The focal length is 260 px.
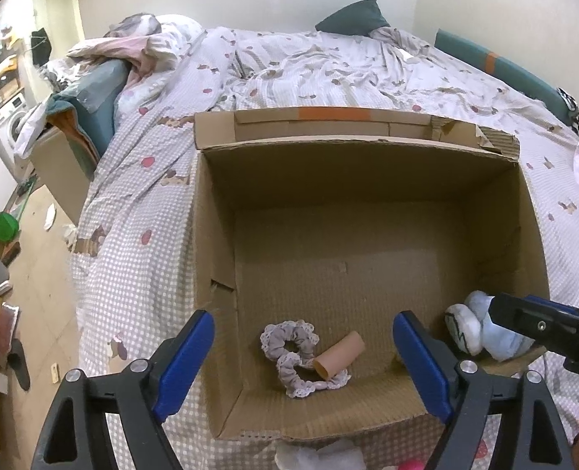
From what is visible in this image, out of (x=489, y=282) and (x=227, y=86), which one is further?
(x=227, y=86)

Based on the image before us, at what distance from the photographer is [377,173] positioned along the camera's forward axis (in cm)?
20.2

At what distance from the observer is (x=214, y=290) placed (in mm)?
166

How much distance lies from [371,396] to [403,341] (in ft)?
0.336

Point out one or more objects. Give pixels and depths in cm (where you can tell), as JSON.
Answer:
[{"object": "smooth cardboard tube", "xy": [340, 355], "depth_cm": 19.6}, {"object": "brown corrugated cardboard box", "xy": [365, 225], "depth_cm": 25.4}, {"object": "lace-edged grey fabric scrunchie", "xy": [294, 359]}]

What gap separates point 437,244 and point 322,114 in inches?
8.61

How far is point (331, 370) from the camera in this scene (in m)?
0.187

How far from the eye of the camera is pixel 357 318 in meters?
0.225

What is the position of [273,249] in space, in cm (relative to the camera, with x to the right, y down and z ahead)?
(-1.6, 1.4, 24.6)

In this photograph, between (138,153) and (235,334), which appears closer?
(235,334)

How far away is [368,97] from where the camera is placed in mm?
549

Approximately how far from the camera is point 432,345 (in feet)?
0.253

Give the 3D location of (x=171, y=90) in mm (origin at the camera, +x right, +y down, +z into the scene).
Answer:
(-271, -328, 476)

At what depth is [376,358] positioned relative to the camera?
210 mm

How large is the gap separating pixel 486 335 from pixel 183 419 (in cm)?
27.3

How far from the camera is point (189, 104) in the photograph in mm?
473

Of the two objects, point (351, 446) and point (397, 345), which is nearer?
point (397, 345)

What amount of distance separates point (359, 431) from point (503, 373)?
12.6cm
